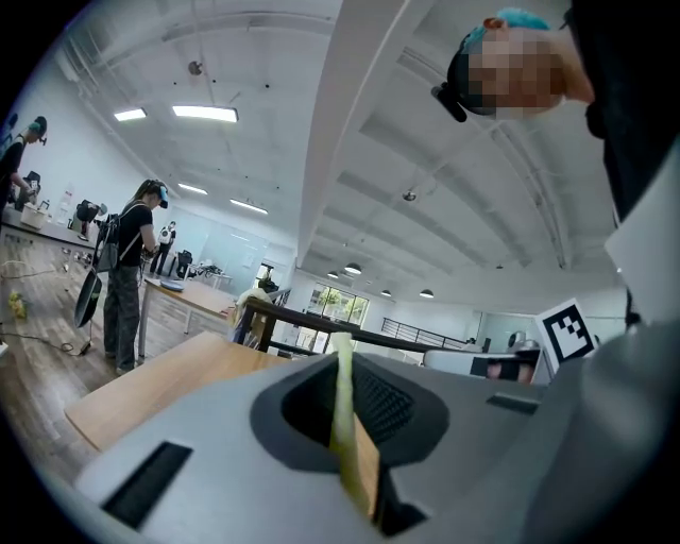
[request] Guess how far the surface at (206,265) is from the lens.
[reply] 3567mm from the camera.
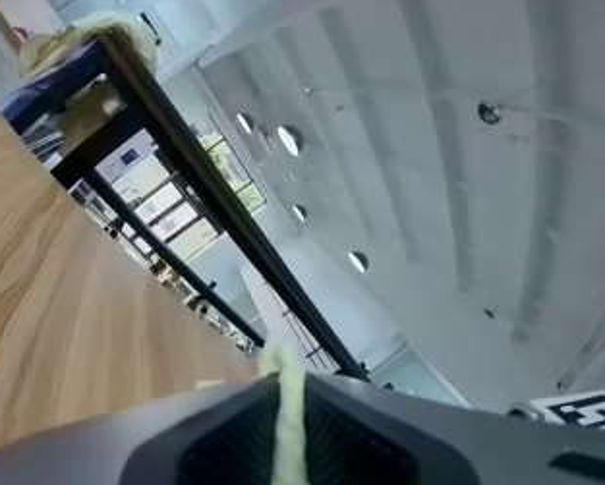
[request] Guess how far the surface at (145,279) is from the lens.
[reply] 552mm from the camera.
